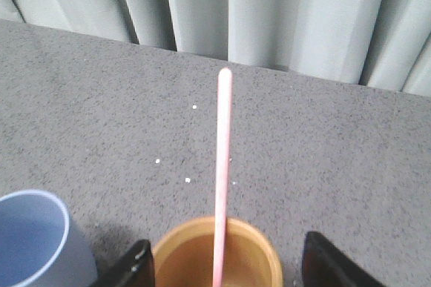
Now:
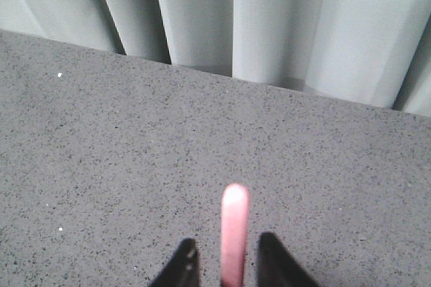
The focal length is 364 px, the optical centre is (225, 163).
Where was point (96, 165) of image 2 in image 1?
[118, 127]
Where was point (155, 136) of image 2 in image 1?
[165, 105]
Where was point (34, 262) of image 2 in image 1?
[72, 196]
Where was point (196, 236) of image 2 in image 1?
[199, 177]
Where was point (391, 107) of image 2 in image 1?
[357, 83]
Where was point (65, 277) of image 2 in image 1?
[97, 206]
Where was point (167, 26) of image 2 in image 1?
[174, 19]
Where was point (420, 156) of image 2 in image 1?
[377, 118]
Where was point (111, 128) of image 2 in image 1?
[129, 100]
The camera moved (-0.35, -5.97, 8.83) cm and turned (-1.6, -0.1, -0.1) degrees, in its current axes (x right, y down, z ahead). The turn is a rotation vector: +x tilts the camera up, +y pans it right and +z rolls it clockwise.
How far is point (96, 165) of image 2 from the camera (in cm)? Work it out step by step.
Same point in image 1: (118, 127)
Lens distortion: small
Without the rotation = (118, 127) rotated by (1.6, 0.1, 0.1) degrees = (118, 117)
Disparity in y = 117 - 165 = -48 px
Pixels from centre = 117 - 163 = -46 px
Depth = (focal length * move down - pixels from centre * move ahead) / disparity = (364 * (-5.97) - (-46) * 8.83) / (-48) = (-2173.08 - (-406.18)) / (-48) = -1766.9 / (-48) = 36.8 cm
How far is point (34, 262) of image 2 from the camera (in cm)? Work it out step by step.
Same point in image 1: (72, 196)
Lens distortion: small
Without the rotation = (72, 196) rotated by (1.6, 0.1, 0.1) degrees = (73, 185)
Disparity in y = 185 - 262 = -77 px
Pixels from centre = 185 - 163 = 22 px
Depth = (focal length * move down - pixels from centre * move ahead) / disparity = (364 * (-5.97) - 22 * 8.83) / (-77) = (-2173.08 - 194.26) / (-77) = -2367.34 / (-77) = 30.7 cm
